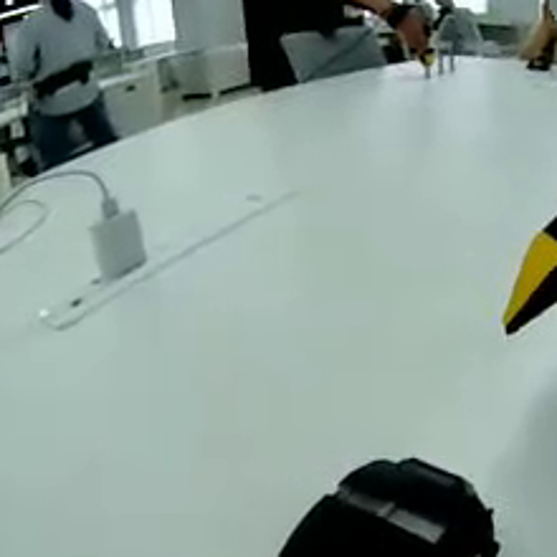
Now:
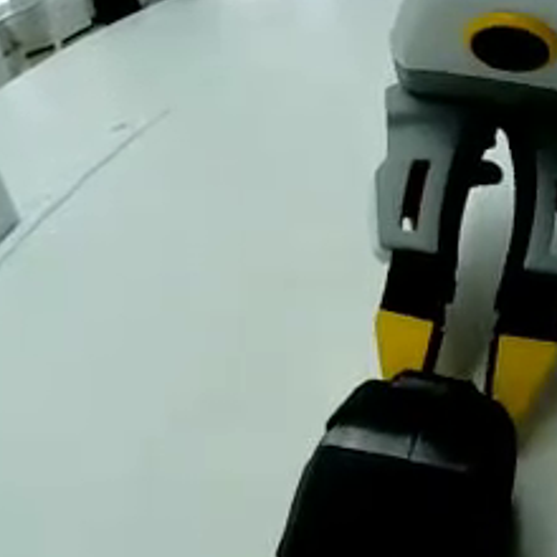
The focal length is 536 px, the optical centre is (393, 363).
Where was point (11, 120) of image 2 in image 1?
[157, 163]
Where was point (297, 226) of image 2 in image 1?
[390, 323]
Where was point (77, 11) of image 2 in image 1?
[238, 67]
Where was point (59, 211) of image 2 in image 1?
[186, 260]
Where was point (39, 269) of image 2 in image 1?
[157, 305]
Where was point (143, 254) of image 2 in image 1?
[251, 317]
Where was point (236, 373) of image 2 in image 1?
[305, 435]
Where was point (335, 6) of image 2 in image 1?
[482, 116]
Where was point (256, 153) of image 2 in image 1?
[371, 249]
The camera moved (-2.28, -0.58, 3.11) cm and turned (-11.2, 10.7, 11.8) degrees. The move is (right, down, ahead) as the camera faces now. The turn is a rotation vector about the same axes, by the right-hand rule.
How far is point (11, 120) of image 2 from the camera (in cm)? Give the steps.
In image 1: (157, 163)
Lens distortion: too large to triangulate
Depth by eye ≈ 55.9 cm
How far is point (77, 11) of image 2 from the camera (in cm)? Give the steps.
In image 1: (238, 67)
Lens distortion: too large to triangulate
Depth by eye ≈ 388.9 cm
